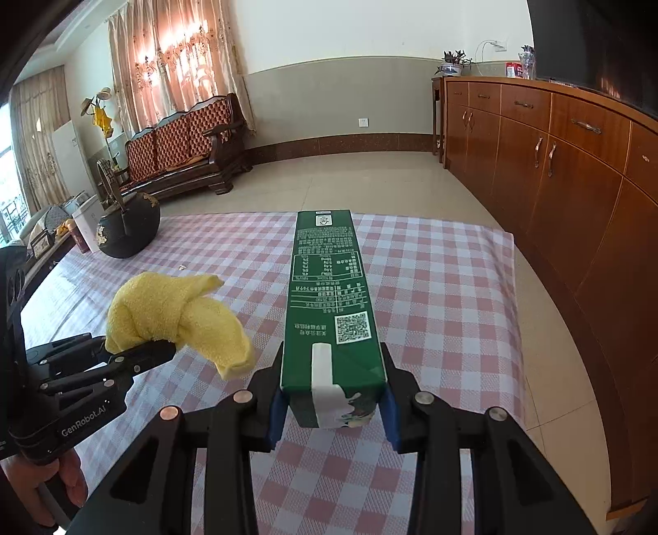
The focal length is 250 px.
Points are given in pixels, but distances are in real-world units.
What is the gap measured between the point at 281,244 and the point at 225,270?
0.242 feet

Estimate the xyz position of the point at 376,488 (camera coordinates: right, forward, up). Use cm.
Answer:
(2.5, 10.5, -11.4)

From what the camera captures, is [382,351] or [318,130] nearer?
[382,351]

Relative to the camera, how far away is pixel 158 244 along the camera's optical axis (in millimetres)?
369

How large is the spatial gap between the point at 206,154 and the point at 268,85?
0.900 meters

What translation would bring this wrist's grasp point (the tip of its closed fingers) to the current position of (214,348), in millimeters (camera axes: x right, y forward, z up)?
(-73, 10, -3)

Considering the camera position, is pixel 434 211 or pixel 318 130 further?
pixel 318 130

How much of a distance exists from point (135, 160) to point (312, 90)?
2160 mm

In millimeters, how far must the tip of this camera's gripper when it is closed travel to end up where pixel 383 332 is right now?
68

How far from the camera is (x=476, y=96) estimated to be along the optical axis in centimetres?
94.7

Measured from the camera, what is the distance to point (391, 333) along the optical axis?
184 mm

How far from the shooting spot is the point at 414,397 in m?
0.075

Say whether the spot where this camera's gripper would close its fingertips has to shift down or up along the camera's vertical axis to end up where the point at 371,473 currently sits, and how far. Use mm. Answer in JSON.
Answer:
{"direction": "down", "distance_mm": 70}

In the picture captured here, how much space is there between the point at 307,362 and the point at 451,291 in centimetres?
16.4

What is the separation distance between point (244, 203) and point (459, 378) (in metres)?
1.711

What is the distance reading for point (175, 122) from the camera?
1.837m

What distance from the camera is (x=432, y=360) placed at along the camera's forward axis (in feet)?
0.529

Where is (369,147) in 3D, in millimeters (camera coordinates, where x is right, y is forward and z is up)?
(368, 2156, 1315)

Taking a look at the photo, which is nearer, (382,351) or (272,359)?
(382,351)

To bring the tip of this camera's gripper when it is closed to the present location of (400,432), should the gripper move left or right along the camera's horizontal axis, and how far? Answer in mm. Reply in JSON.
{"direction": "right", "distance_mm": 19}

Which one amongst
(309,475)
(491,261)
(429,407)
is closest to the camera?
(429,407)

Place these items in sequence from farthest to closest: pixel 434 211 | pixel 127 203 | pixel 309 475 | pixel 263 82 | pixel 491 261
pixel 263 82 > pixel 434 211 > pixel 127 203 > pixel 491 261 > pixel 309 475

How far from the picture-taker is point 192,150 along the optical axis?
6.454ft

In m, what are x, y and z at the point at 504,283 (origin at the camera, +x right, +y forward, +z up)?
(0.177, 0.214, 0.001)

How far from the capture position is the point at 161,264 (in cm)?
31.6

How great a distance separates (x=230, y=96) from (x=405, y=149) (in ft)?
5.757

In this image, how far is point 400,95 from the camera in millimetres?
1760
